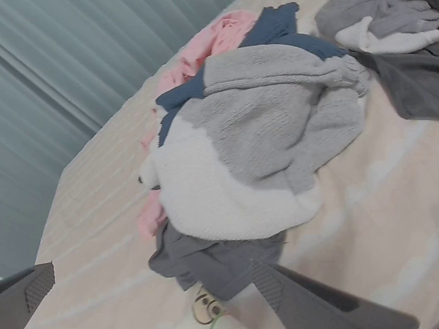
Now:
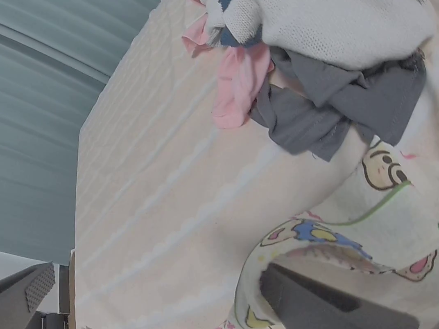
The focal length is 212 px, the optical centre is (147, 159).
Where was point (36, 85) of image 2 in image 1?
[33, 118]
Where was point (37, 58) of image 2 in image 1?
[39, 95]
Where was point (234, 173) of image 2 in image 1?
[135, 272]
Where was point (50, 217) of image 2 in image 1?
[20, 240]
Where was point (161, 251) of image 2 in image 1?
[82, 308]
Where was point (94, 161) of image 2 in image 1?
[63, 209]
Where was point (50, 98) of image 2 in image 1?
[44, 132]
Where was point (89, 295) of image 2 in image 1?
[30, 324]
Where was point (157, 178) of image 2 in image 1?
[96, 250]
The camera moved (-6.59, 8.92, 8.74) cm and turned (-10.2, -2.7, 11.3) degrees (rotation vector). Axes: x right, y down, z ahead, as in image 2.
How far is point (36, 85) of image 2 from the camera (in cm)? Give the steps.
Match in image 1: (33, 118)
Lens distortion: too large to triangulate
Depth by eye ≈ 100.8 cm
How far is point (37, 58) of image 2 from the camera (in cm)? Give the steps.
Match in image 1: (39, 95)
Lens distortion: too large to triangulate
Depth by eye ≈ 92.1 cm
